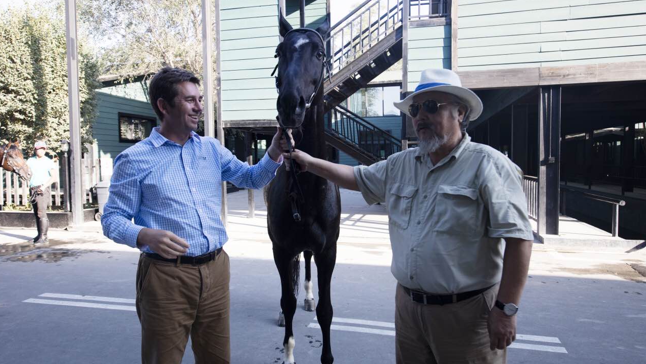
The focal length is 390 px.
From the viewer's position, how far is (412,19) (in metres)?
7.84

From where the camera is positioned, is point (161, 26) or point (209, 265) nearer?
point (209, 265)

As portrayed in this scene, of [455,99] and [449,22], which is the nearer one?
[455,99]

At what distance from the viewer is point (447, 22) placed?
7.50 m

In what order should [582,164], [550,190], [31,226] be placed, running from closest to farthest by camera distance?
[550,190], [31,226], [582,164]

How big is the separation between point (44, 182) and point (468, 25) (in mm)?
8286

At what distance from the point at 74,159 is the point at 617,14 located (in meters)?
10.8

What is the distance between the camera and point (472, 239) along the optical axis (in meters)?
1.61

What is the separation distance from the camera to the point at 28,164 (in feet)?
23.0

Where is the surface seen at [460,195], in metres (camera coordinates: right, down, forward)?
(0.57, 0.06, 1.62)

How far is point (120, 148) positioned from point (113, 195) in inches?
611

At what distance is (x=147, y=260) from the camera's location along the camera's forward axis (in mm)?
1847

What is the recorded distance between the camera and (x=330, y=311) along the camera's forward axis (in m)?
2.91

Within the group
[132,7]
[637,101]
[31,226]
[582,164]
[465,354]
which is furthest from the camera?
[582,164]

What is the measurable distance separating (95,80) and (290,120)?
44.0 ft

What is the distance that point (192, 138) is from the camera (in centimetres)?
205

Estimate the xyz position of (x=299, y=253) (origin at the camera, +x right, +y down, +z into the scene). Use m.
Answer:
(-0.19, 0.58, 3.13)

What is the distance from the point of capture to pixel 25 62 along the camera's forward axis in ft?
33.9

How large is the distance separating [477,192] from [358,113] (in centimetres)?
2116

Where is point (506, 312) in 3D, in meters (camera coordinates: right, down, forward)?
(0.70, 0.50, 1.51)

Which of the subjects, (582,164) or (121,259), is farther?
(582,164)

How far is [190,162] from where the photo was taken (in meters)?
1.96

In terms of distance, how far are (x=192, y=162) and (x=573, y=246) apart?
22.1 ft
